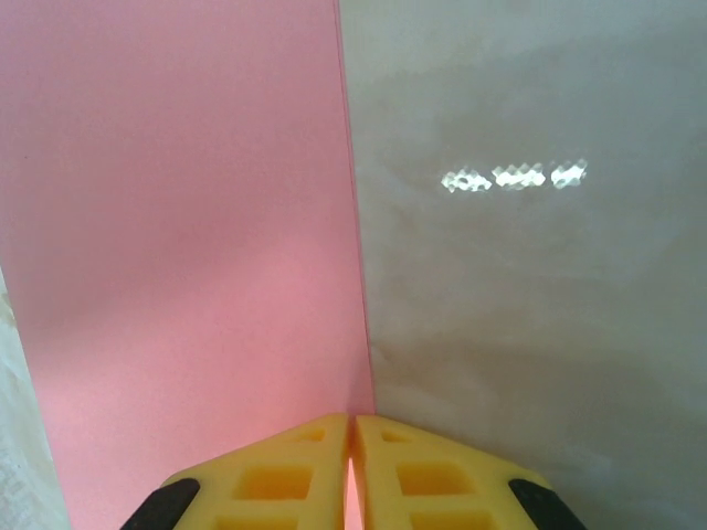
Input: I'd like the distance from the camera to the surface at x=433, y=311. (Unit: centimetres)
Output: I'd estimate 7.6 cm.
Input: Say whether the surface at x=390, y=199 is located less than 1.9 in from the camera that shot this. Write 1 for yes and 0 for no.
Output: 0
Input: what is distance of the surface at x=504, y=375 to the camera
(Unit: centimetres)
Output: Looks like 7.2 cm.
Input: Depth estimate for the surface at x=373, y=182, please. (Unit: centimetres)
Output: Its depth is about 7.5 cm.
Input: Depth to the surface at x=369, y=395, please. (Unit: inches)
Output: The surface at x=369, y=395 sits about 3.4 in away.
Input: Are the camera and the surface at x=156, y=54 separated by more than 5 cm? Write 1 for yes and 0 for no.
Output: 1
